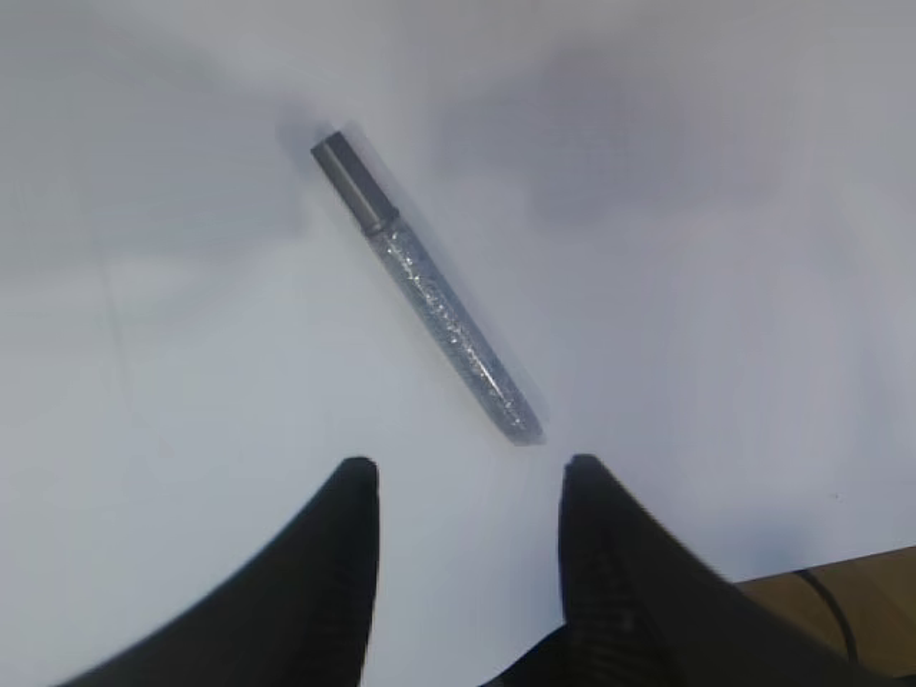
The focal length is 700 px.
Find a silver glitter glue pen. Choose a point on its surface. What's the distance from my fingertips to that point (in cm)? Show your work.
Where the fingertips would meet: pixel (471, 505), depth ≈ 12.0 cm
Silver glitter glue pen: pixel (392, 239), depth ≈ 23.0 cm
Ahead = object depth - fingertip depth = 23.0 - 12.0 = 11.0 cm
Right of the fingertips ≈ -2.4 cm
Down from the fingertips ≈ -5.8 cm
Total distance = sqrt(ahead^2 + right^2 + down^2) = sqrt(11.0^2 + (-2.4)^2 + (-5.8)^2) = 12.7 cm
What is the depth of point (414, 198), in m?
0.238
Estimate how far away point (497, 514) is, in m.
0.271
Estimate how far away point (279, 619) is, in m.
0.073
